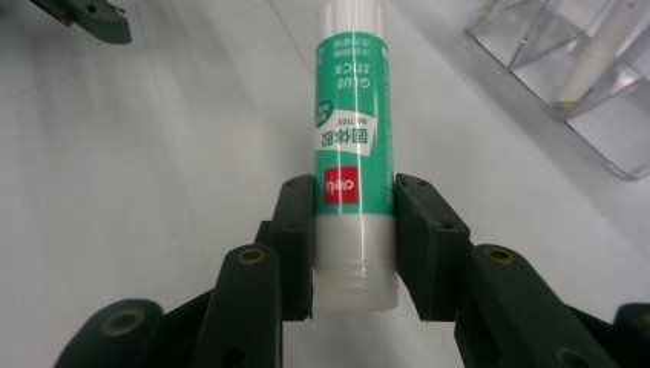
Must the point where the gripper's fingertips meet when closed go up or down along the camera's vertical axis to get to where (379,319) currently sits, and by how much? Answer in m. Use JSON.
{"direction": "down", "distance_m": 0.052}

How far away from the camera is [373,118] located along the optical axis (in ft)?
0.292

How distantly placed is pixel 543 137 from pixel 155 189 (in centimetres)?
20.8

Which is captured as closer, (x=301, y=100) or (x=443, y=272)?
(x=443, y=272)

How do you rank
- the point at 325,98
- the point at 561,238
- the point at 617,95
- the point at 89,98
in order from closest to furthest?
the point at 325,98, the point at 561,238, the point at 617,95, the point at 89,98

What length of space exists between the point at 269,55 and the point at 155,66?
7.7 centimetres

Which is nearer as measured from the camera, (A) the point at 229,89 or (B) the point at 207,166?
(B) the point at 207,166

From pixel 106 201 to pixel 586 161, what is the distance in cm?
25.0

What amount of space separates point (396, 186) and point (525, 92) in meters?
0.142

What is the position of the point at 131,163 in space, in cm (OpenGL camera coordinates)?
(-11.0, 1.1, -18.9)

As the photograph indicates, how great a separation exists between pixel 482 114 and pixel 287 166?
0.362 feet

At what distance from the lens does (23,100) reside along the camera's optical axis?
0.217m

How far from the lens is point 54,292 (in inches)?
6.30

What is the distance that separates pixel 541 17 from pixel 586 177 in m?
0.082

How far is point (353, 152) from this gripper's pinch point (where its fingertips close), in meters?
0.030

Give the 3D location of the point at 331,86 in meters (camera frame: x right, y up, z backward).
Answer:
(0.002, 0.027, -0.092)

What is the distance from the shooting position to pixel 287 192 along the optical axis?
0.291 feet

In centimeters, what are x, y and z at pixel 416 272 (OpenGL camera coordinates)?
(2.2, -2.1, -7.8)

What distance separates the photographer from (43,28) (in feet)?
0.807

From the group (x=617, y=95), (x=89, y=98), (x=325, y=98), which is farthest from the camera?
(x=89, y=98)

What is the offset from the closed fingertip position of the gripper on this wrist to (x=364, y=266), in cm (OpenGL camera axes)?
(0.1, -1.4, 3.1)

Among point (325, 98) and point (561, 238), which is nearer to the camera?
point (325, 98)

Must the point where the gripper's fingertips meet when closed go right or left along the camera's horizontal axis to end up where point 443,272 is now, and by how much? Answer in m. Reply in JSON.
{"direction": "right", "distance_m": 0.017}

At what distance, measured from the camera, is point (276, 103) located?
7.80 inches

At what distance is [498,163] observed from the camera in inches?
6.65

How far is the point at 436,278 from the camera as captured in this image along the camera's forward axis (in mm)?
72

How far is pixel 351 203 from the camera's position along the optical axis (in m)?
0.084
